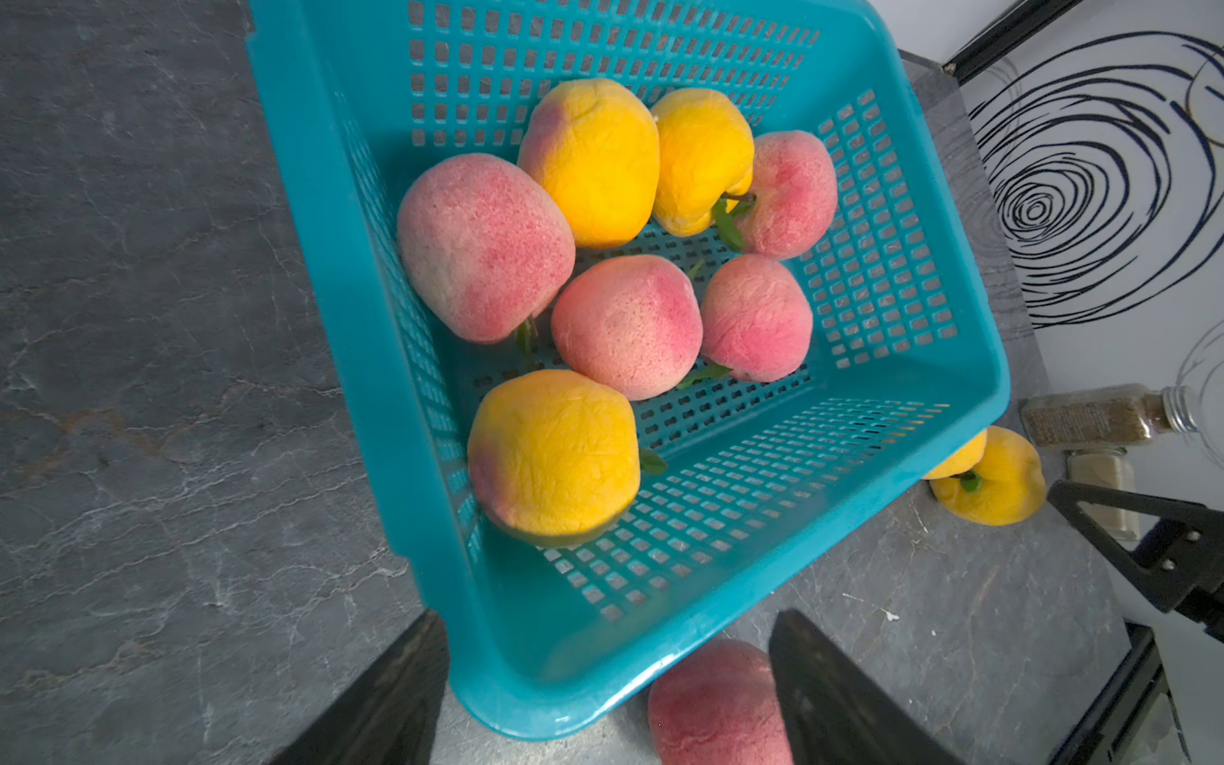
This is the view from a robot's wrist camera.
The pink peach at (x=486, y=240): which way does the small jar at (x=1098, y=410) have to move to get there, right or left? left
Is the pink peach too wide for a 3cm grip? yes
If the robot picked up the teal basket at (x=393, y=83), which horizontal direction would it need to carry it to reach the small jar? right
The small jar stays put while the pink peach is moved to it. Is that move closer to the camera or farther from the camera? farther
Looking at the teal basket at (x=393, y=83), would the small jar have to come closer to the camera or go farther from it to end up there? closer
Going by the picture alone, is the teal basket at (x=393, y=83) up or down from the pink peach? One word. up
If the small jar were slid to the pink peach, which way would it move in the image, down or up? up
